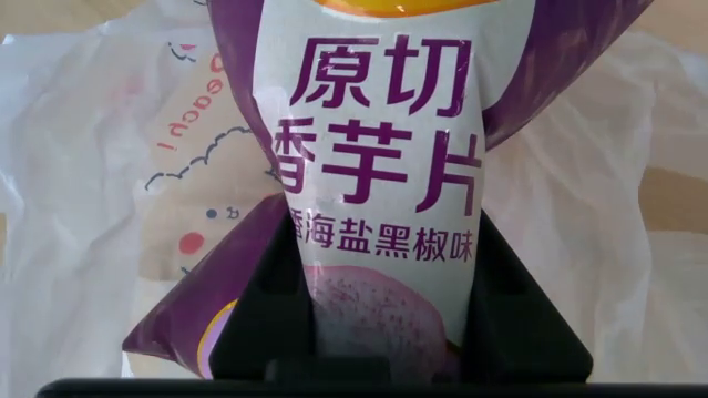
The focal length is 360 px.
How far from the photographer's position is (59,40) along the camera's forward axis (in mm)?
399

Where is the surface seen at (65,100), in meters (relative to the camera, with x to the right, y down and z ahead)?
(-0.283, -0.097, 0.352)

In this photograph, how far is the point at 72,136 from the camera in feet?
1.076

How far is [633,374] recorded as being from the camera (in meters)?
0.176

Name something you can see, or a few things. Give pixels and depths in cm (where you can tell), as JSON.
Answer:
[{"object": "chip bag", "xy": [377, 190]}, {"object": "shopping bag", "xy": [100, 190], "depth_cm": 29.5}]

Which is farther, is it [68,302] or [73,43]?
[73,43]

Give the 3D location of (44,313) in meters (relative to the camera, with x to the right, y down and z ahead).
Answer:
(-0.217, 0.080, 0.251)

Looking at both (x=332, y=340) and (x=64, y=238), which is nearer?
(x=332, y=340)

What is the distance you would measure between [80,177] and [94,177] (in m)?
0.014

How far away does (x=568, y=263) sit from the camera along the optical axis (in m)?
0.210

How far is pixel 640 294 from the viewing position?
186 millimetres

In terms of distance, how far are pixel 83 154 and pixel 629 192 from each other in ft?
1.346

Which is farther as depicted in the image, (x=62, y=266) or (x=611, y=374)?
(x=62, y=266)

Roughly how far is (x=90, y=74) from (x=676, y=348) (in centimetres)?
50.7

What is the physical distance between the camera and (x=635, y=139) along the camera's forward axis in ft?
0.660

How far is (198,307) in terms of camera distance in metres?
0.102

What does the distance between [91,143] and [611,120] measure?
0.400 metres

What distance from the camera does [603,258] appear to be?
0.659 ft
